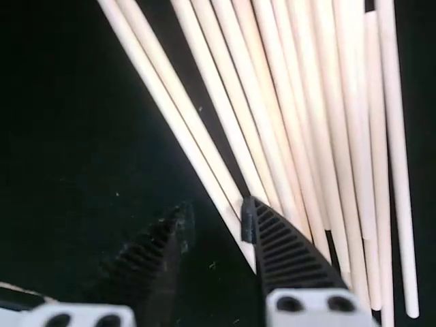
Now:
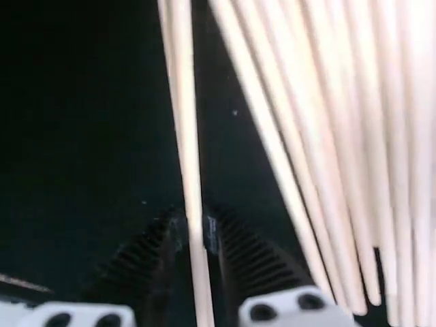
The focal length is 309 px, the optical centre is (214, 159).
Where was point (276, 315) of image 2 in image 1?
moved
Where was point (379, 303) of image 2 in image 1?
hidden
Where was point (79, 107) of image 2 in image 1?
[53, 100]
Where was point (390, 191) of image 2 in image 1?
[336, 173]
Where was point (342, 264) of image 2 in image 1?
hidden
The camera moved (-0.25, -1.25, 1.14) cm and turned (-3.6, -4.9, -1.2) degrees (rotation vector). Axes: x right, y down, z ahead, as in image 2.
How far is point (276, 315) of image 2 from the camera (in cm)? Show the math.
Same point in image 1: it moved, so can't triangulate
Estimated depth ≈ 7.5 cm
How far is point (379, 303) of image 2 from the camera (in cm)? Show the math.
Same point in image 1: hidden, so can't triangulate
Estimated depth ≈ 13.8 cm
